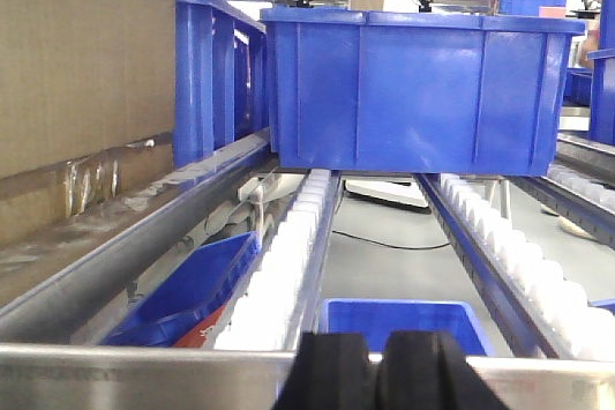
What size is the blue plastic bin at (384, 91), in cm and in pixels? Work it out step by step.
Actual size ≈ 32.7 cm
Endpoints: (273, 86), (561, 99)
Size in pixels = √((561 - 273)² + (99 - 86)²) = 288 px
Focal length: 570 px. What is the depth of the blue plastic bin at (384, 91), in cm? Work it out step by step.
Distance from the camera = focal length · actual size / size in pixels = 570 · 32.7 / 288 = 64.7 cm
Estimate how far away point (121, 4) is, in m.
0.408
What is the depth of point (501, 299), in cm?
36.0
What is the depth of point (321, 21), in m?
0.614
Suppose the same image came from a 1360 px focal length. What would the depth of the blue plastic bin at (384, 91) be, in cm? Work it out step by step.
Distance from the camera = focal length · actual size / size in pixels = 1360 · 32.7 / 288 = 154.4 cm
